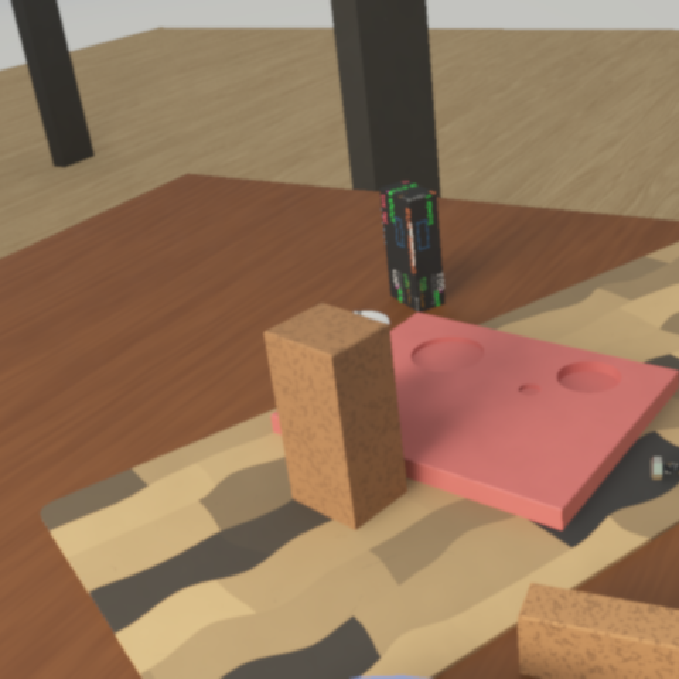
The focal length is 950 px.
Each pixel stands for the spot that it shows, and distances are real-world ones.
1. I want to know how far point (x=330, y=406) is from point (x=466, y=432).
0.098 m.
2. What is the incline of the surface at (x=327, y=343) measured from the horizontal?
0°.
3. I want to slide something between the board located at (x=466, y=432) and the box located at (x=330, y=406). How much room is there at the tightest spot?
0.006 m.
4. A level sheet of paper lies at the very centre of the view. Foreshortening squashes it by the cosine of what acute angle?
64°.
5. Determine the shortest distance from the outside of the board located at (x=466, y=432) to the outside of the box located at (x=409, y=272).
0.026 m.
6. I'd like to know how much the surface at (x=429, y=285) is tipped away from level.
90°.
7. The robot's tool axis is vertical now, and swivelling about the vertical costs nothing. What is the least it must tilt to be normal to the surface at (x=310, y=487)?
90°.
